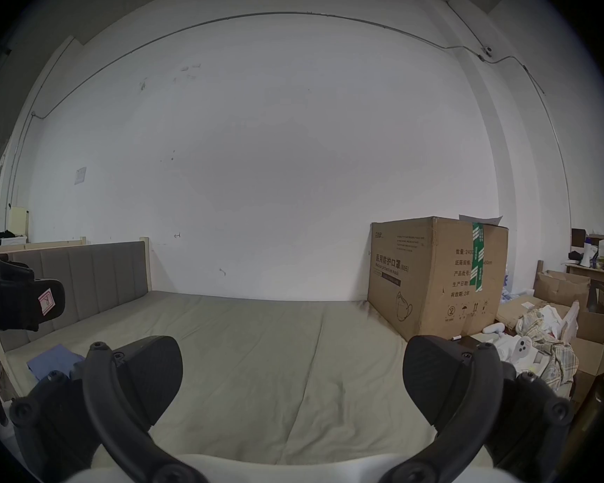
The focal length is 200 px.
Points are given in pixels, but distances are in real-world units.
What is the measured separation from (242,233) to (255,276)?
0.27 m

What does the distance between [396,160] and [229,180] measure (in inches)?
44.31

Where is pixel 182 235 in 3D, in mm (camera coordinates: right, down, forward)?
(-790, -44, 1154)

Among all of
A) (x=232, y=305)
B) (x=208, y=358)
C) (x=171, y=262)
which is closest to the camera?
(x=208, y=358)

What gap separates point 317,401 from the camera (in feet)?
1.27

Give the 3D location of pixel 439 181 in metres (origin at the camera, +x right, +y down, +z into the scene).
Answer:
(1.038, -0.453, 1.233)

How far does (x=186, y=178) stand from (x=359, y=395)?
144.0 cm

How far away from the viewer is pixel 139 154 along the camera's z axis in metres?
1.10

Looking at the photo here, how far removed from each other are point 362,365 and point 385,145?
4.294 ft

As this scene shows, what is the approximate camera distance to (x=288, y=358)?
1.912 ft

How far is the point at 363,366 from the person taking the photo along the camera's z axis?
0.54 meters

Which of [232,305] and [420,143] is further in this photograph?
[420,143]

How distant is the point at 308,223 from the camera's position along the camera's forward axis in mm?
1199

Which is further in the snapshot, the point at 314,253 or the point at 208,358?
the point at 314,253

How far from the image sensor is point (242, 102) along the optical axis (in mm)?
1139

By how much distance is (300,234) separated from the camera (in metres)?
1.20

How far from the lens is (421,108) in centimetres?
120.3

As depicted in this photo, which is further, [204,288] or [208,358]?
[204,288]

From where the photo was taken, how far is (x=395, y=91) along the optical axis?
118.8 centimetres

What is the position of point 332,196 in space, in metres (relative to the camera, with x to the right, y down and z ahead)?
(0.191, -0.278, 1.200)

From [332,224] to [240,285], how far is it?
2.247ft

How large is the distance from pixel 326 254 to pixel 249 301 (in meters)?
0.55

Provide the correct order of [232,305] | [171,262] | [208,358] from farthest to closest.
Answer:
1. [171,262]
2. [232,305]
3. [208,358]
